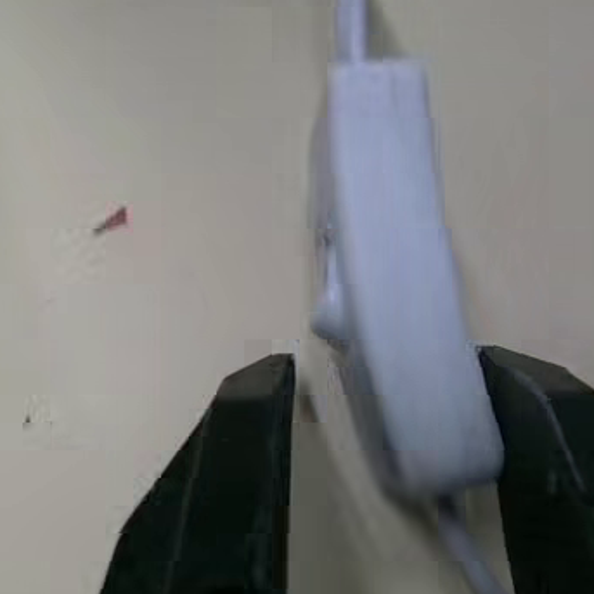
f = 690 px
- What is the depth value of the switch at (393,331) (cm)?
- About 8.1 cm
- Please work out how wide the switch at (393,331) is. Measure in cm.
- About 1.8 cm
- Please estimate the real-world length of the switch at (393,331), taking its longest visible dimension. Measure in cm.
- About 5.6 cm
